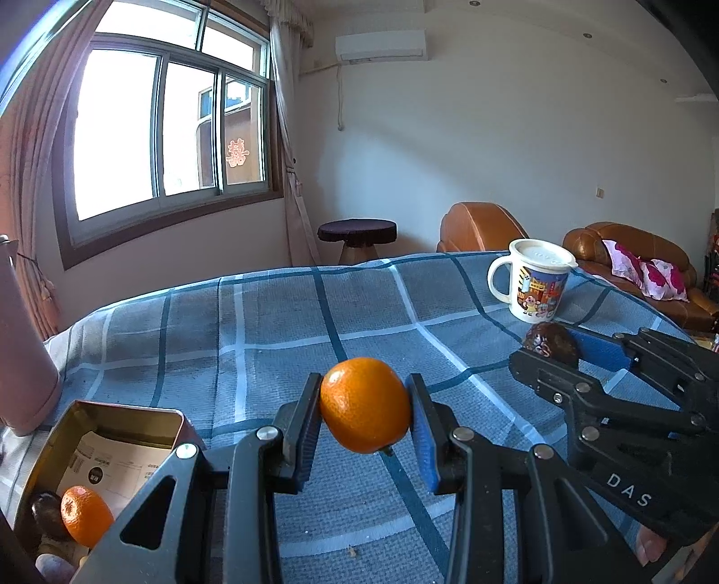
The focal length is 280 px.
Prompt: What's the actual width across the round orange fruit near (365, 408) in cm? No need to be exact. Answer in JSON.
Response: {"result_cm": 3}

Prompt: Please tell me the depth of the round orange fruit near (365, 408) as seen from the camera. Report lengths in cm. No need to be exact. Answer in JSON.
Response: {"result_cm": 9}

